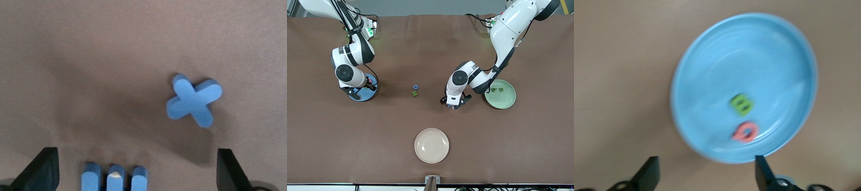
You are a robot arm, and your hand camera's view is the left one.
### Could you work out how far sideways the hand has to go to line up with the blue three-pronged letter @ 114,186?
Left 1.2 cm.

